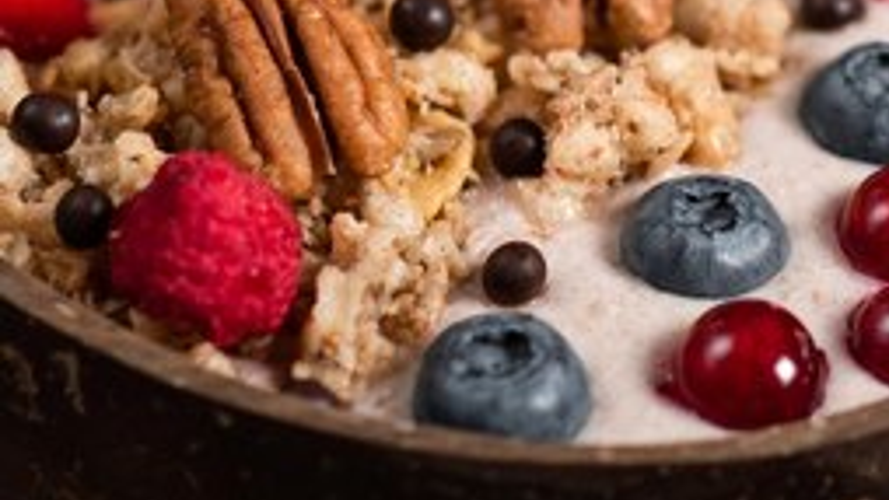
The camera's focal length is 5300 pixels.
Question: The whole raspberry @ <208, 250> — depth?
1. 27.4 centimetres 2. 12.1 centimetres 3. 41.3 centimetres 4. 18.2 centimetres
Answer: 3

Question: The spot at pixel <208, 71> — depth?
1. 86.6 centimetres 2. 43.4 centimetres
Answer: 2

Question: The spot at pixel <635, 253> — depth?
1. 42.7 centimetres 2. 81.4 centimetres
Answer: 1

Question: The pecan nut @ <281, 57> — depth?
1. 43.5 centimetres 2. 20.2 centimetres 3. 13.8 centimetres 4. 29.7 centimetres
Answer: 1

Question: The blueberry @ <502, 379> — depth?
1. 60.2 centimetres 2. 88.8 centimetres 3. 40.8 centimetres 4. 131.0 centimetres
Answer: 3

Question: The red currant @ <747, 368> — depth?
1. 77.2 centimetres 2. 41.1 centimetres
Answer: 2

